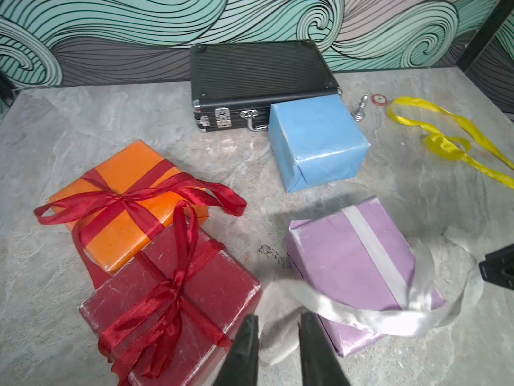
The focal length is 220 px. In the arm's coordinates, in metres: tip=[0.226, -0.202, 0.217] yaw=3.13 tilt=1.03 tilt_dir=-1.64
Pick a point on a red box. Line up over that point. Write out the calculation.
Red box: at (223, 290)
Spot straight below the gripper: (265, 334)
Offset right in the image ≈ -0.046 m
Offset up in the image ≈ 0.036 m
Image right, in the arm's axes = (cos(yaw), sin(yaw)) = (cos(3.13), sin(3.13)) = (-1.000, 0.012)
Image up, in the arm's axes = (-sin(yaw), cos(yaw)) = (-0.012, -1.000)
Move = offset right · image right + offset up · image up = -0.046 · (-1.000, 0.012) + 0.036 · (-0.012, -1.000) = (0.046, -0.037) m
Goal = tip + move = (0.226, -0.202) + (0.046, -0.037) = (0.272, -0.239) m
Distance to move = √(0.046² + (-0.037)²) = 0.059 m
Lined up already (within 0.02 m)? 0.059 ≥ 0.02, so no
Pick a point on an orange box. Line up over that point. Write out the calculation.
Orange box: at (120, 240)
Spot straight below the gripper: (265, 334)
Offset right in the image ≈ -0.166 m
Offset up in the image ≈ 0.084 m
Image right, in the arm's axes = (cos(yaw), sin(yaw)) = (cos(3.13), sin(3.13)) = (-1.000, 0.012)
Image up, in the arm's axes = (-sin(yaw), cos(yaw)) = (-0.012, -1.000)
Move = offset right · image right + offset up · image up = -0.166 · (-1.000, 0.012) + 0.084 · (-0.012, -1.000) = (0.165, -0.086) m
Goal = tip + move = (0.226, -0.202) + (0.165, -0.086) = (0.391, -0.288) m
Distance to move = √(0.165² + (-0.086)²) = 0.186 m
Lined up already (within 0.02 m)? 0.186 ≥ 0.02, so no
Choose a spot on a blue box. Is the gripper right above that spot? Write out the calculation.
Blue box: at (320, 143)
Spot straight below the gripper: (265, 334)
Offset right in the image ≈ 0.076 m
Offset up in the image ≈ 0.237 m
Image right, in the arm's axes = (cos(yaw), sin(yaw)) = (cos(3.13), sin(3.13)) = (-1.000, 0.012)
Image up, in the arm's axes = (-sin(yaw), cos(yaw)) = (-0.012, -1.000)
Move = offset right · image right + offset up · image up = 0.076 · (-1.000, 0.012) + 0.237 · (-0.012, -1.000) = (-0.079, -0.236) m
Goal = tip + move = (0.226, -0.202) + (-0.079, -0.236) = (0.147, -0.438) m
Distance to move = √((-0.079)² + (-0.236)²) = 0.249 m
Lined up (within 0.02 m)? 0.249 ≥ 0.02, so no
